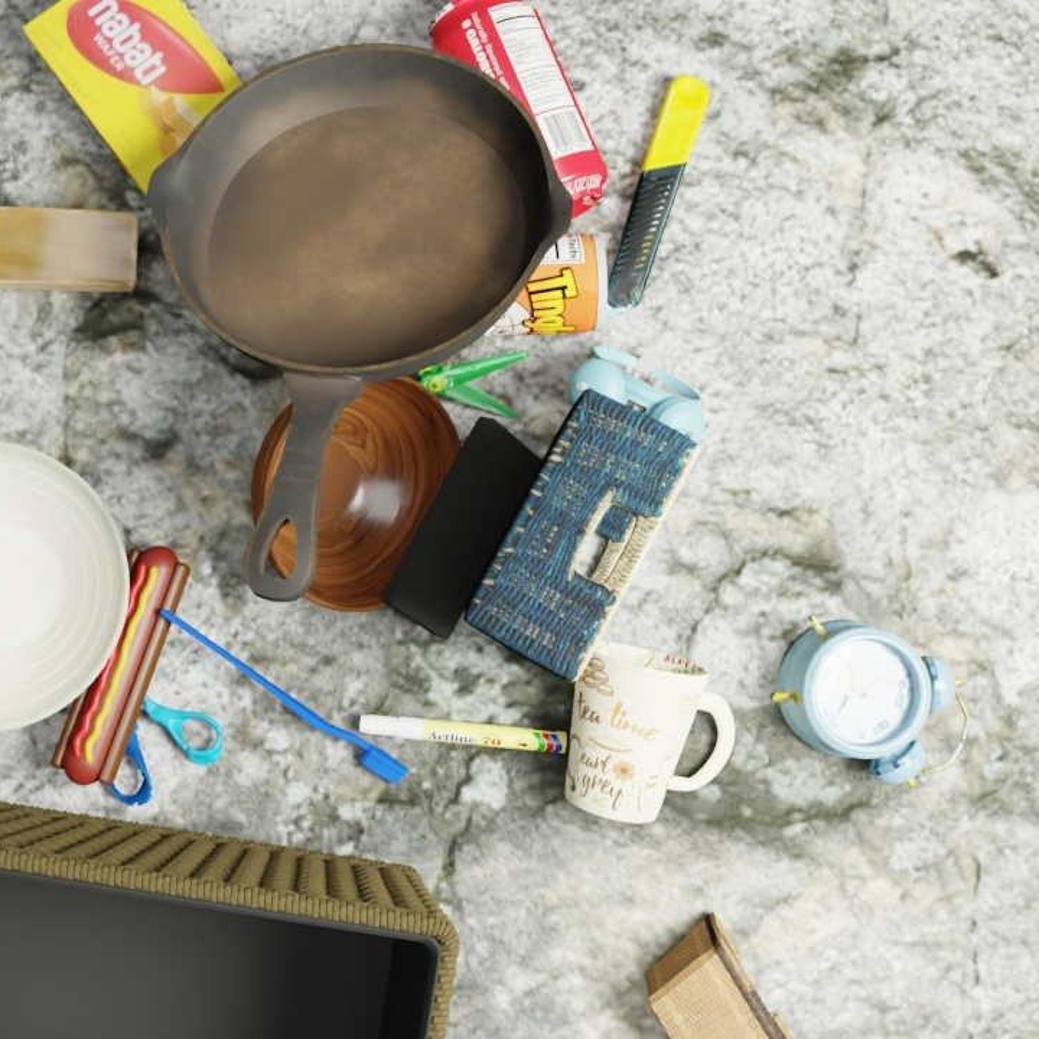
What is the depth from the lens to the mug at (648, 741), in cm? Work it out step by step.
Edge pixels: (638, 647), (638, 824)
True size across the view ≈ 11.2 cm
Size in the image = 824 - 647 = 177 px
Focal length ≈ 1320 px
Distance from the camera = focal length * true size / size in the image = 1320 * 11.2 / 177 = 83.5 cm
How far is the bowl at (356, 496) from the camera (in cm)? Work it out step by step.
Edge pixels: (414, 380), (307, 598)
True size across the view ≈ 15.0 cm
Size in the image = sqrt((414 - 307)^2 + (598 - 380)^2) = 243 px
Distance from the camera = focal length * true size / size in the image = 1320 * 15.0 / 243 = 81.5 cm
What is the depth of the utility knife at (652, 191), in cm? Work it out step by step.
Edge pixels: (693, 77), (615, 309)
True size across the view ≈ 16.0 cm
Size in the image = sqrt((693 - 615)^2 + (309 - 77)^2) = 245 px
Distance from the camera = focal length * true size / size in the image = 1320 * 16.0 / 245 = 86.2 cm
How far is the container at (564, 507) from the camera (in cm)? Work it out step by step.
Edge pixels: (643, 411), (516, 653)
True size across the view ≈ 15.9 cm
Size in the image = sqrt((643 - 516)^2 + (653 - 411)^2) = 273 px
Distance from the camera = focal length * true size / size in the image = 1320 * 15.9 / 273 = 76.9 cm
